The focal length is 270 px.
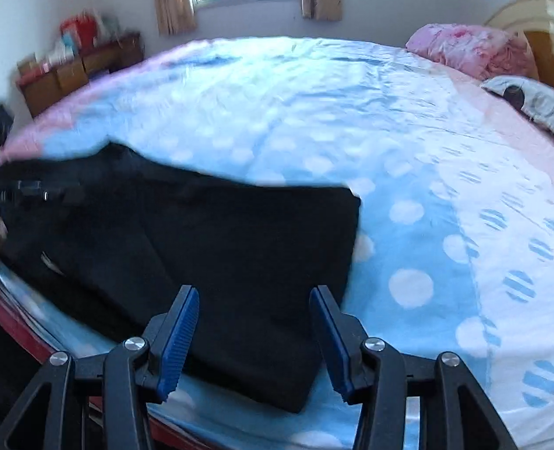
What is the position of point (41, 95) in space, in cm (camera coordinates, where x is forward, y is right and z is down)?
(131.1, -181.6, -102.2)

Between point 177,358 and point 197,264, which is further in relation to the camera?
point 197,264

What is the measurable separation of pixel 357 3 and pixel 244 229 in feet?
7.496

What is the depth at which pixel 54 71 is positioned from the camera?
3.899 ft

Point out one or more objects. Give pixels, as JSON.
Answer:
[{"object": "pink quilt", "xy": [468, 46]}]

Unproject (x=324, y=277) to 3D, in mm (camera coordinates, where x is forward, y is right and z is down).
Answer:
(168, 30, 33)

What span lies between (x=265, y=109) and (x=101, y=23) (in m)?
2.723

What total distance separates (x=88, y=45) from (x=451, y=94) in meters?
2.791

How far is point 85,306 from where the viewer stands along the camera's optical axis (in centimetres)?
17.1

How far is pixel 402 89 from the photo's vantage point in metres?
0.493

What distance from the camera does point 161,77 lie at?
0.669 metres

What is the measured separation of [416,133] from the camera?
33.6cm

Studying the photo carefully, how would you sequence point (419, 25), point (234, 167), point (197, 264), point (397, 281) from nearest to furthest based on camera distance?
point (397, 281) → point (197, 264) → point (234, 167) → point (419, 25)

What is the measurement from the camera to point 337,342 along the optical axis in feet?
0.267

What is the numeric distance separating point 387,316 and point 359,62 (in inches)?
31.33

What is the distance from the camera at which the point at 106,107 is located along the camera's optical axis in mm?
537

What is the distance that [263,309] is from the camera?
161mm

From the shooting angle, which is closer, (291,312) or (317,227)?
(291,312)
